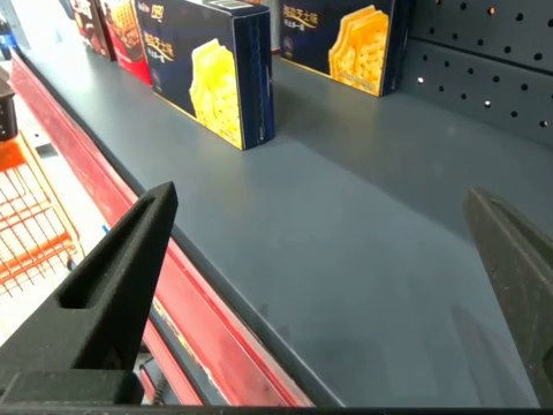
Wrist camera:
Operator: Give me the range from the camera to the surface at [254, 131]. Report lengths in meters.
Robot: It's about 0.344 meters away.
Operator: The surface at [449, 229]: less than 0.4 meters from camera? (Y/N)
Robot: Y
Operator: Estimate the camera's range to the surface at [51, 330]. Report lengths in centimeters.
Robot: The camera is 7.3 centimeters from the surface at [51, 330].
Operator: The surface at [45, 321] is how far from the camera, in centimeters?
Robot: I'd say 7.5 centimeters.
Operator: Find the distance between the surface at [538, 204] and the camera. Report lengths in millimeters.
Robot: I'd estimate 285 millimeters.
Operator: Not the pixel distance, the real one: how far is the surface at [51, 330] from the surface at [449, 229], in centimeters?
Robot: Roughly 25.3 centimeters in a straight line.
